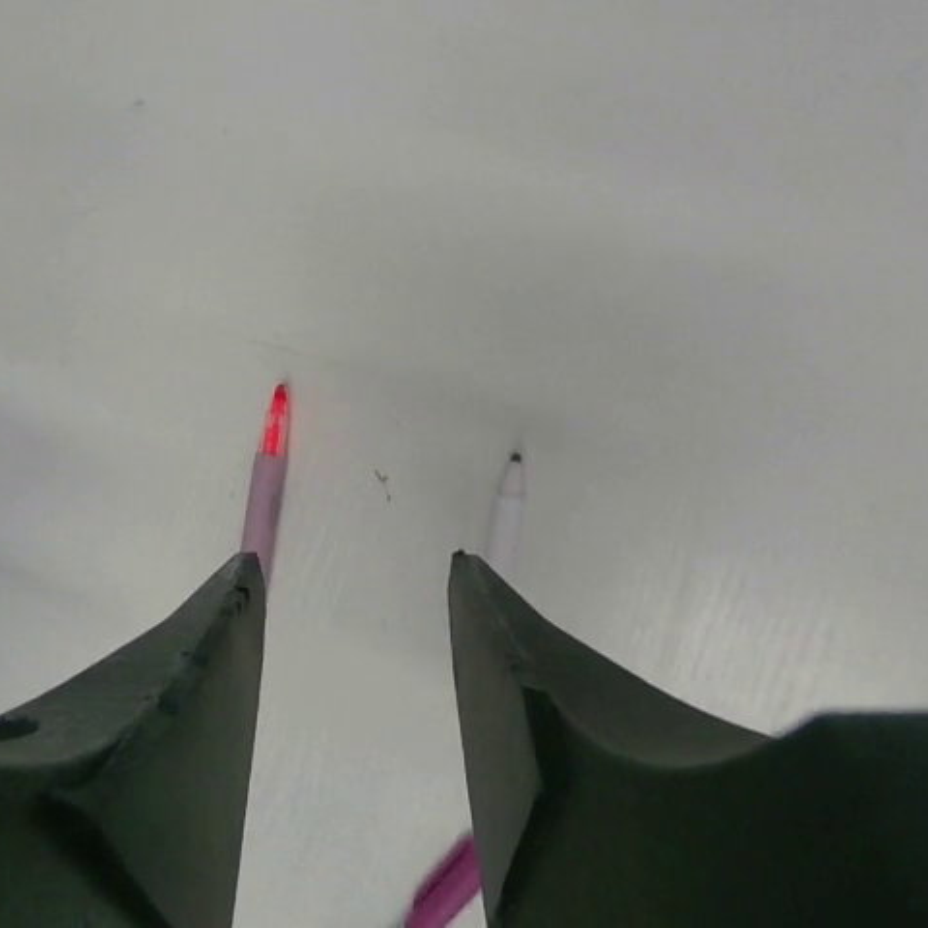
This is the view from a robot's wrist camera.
the white pen at pixel (x=511, y=493) offset from fingertips along pointing direction (mm) = 95
the white pen at pixel (x=511, y=493) L-R distance from jaws (mm; use signs: + is right) = 51
